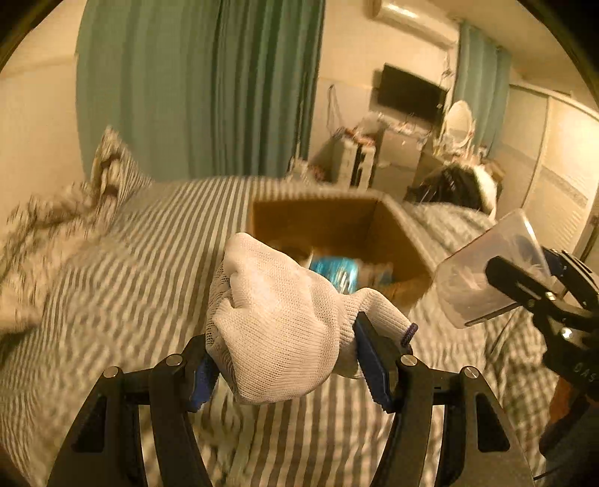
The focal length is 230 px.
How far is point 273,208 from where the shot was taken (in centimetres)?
34.7

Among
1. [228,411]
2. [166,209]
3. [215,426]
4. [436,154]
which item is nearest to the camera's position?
[215,426]

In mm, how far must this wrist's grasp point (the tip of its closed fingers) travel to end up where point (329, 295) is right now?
40

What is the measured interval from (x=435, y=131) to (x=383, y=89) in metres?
0.685

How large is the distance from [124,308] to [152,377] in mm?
293

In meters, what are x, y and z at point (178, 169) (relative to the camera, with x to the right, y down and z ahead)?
(-0.710, -0.544, 1.253)

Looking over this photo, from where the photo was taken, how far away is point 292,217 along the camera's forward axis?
0.363 meters

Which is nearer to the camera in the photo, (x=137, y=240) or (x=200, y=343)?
(x=200, y=343)

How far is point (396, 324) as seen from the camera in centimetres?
9.9

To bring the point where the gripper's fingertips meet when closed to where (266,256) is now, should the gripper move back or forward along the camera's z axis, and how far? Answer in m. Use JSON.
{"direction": "back", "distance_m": 0.033}

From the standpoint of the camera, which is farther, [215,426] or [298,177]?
[298,177]

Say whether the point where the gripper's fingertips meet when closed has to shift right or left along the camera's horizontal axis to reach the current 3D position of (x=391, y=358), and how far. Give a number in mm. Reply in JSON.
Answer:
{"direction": "right", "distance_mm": 37}

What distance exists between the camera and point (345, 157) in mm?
1611

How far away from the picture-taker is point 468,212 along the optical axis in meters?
0.607

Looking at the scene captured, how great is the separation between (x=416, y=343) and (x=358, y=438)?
0.511 ft

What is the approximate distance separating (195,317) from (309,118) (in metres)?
2.050

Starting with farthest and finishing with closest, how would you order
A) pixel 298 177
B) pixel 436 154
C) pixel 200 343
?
1. pixel 436 154
2. pixel 298 177
3. pixel 200 343

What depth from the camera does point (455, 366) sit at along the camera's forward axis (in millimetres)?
251

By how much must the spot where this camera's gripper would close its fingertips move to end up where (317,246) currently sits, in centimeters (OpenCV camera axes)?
(4.7, -5.3, 28.2)

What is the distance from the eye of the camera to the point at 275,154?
80.56 inches

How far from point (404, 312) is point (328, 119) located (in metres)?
2.024

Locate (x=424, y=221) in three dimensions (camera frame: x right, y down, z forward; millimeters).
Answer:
(356, -94, 538)

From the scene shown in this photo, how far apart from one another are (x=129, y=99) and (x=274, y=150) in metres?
1.532

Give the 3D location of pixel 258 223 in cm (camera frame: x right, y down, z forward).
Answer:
(-5.1, -5.2, 36.0)

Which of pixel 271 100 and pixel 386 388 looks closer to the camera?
pixel 386 388

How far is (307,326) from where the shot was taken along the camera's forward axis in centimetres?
8.5

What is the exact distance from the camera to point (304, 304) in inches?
3.55
